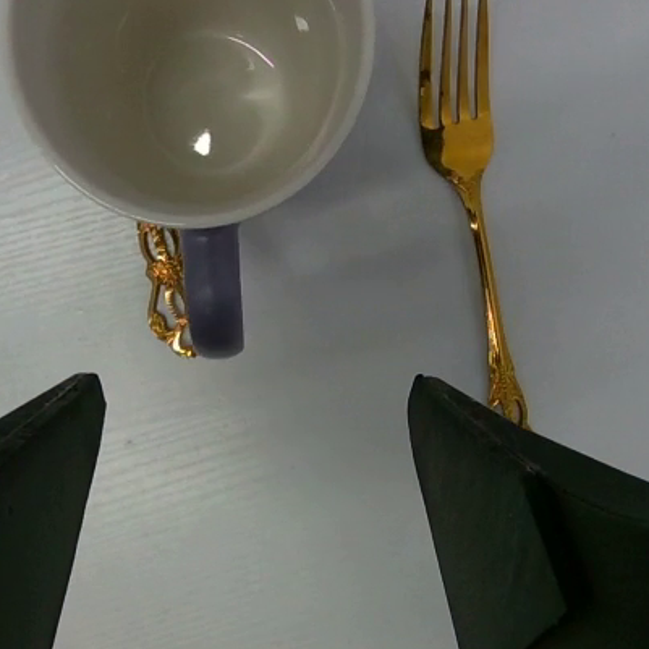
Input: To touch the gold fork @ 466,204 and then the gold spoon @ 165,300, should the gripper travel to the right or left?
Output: Left.
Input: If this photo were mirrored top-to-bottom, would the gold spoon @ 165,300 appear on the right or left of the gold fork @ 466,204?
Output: Left.
